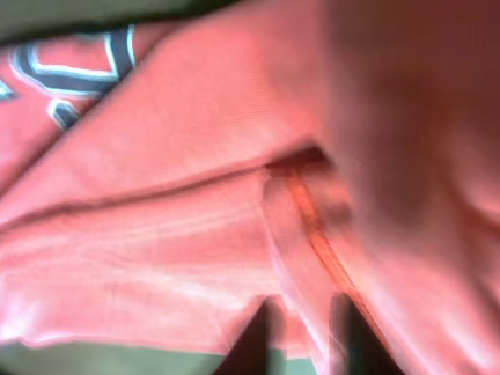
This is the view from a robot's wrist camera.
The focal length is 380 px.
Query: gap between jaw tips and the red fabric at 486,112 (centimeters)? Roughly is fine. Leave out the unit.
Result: 7
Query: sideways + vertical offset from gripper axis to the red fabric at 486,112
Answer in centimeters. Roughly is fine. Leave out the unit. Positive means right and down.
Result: 5, -5
